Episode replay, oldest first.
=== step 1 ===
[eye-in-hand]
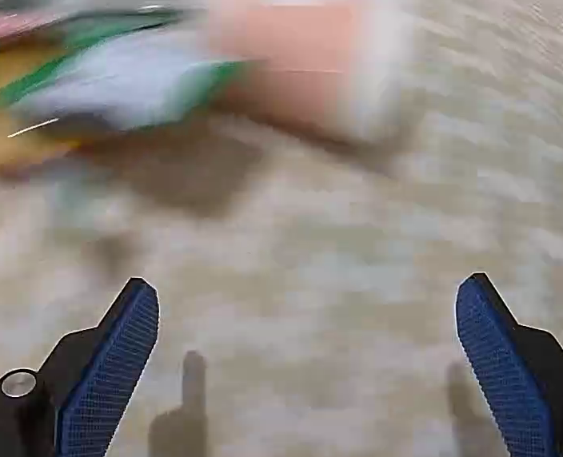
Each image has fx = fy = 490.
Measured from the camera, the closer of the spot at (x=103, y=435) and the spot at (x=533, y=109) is the spot at (x=103, y=435).
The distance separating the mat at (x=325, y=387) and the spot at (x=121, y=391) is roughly 7.7 cm.
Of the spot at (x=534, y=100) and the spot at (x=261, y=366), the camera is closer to the spot at (x=261, y=366).
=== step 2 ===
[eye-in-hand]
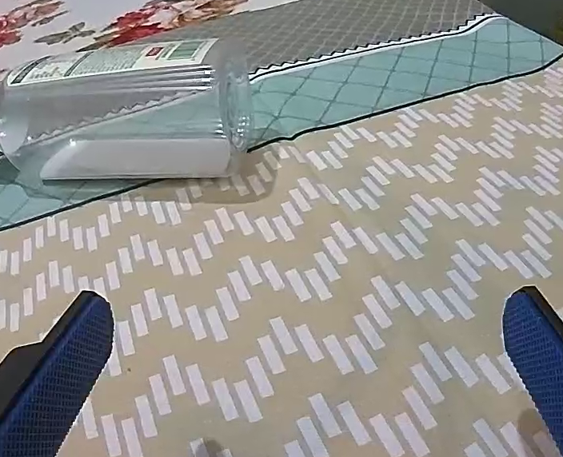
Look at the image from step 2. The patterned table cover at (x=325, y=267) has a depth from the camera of 19.7 cm.
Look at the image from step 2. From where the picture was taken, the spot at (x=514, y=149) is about 24.0 cm away.
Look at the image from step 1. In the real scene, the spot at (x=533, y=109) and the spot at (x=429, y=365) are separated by 15.0 cm, point to point.
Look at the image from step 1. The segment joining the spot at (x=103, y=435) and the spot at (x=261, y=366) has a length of 7.6 cm.
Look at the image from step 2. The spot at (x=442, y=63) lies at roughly 31.9 cm from the camera.
